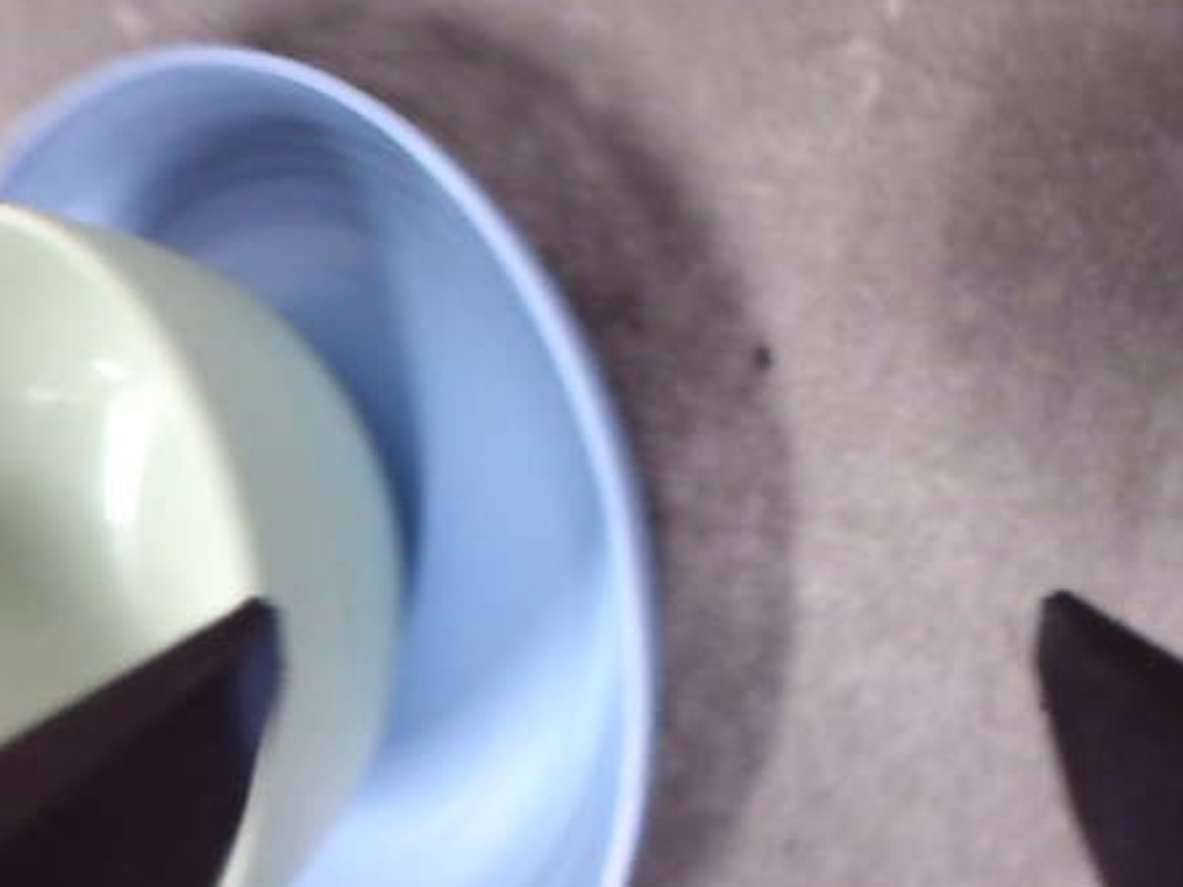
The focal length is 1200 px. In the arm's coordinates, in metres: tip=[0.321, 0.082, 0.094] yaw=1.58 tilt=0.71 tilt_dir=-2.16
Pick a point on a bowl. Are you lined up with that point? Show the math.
Bowl: pixel (22, 483)
Where the gripper would land if lowered vertically: (912, 551)
Gap right in the image ≈ -0.187 m
Gap up in the image ≈ -0.001 m
Image right, in the arm's axes = (cos(yaw), sin(yaw)) = (cos(1.58), sin(1.58)) = (-0.009, 1.000)
Image up, in the arm's axes = (-sin(yaw), cos(yaw)) = (-1.000, -0.009)
Move = gap right * image right + gap up * image up = -0.187 * (-0.009, 1.000) + (-0.001) * (-1.000, -0.009) = (0.003, -0.187) m
New position = tip + move = (0.321, 0.082) + (0.003, -0.187) = (0.324, -0.105) m
Distance to move = sqrt(0.003^2 + (-0.187)^2) = 0.187 m
Lined up (within 0.02 m)? 0.187 >= 0.02, so no
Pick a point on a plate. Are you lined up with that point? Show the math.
Plate: pixel (502, 590)
Where the gripper would land if lowered vertically: (912, 551)
Gap right in the image ≈ -0.074 m
Gap up in the image ≈ -0.014 m
Image right, in the arm's axes = (cos(yaw), sin(yaw)) = (cos(1.58), sin(1.58)) = (-0.009, 1.000)
Image up, in the arm's axes = (-sin(yaw), cos(yaw)) = (-1.000, -0.009)
Move = gap right * image right + gap up * image up = -0.074 * (-0.009, 1.000) + (-0.014) * (-1.000, -0.009) = (0.015, -0.074) m
New position = tip + move = (0.321, 0.082) + (0.015, -0.074) = (0.336, 0.008) m
Distance to move = sqrt(0.015^2 + (-0.074)^2) = 0.076 m
Lined up (within 0.02 m)? 0.076 >= 0.02, so no
